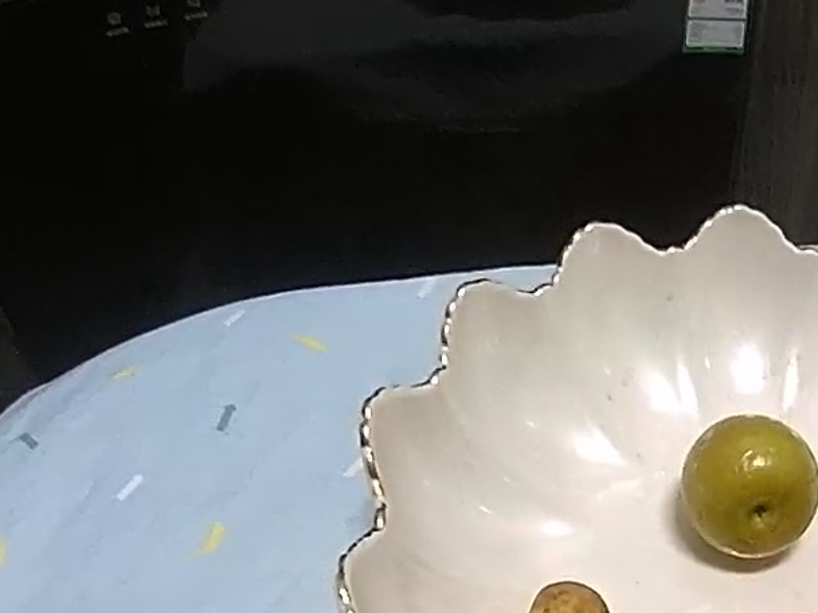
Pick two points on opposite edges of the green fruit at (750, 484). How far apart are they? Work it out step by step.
Real size ≈ 4.8 cm
Endpoints: (730, 558), (769, 418)
Size in the image = √((769 - 730)² + (558 - 418)²) = 145 px
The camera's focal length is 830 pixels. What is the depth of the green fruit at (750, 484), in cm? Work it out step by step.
Depth = focal length · real size / size in the image = 830 · 4.8 / 145 = 27.5 cm
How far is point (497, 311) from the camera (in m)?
0.295
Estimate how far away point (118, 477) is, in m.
0.324
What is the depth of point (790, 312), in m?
0.323
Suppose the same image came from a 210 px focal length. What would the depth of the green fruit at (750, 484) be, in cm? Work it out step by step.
Depth = focal length · real size / size in the image = 210 · 4.8 / 145 = 7.0 cm
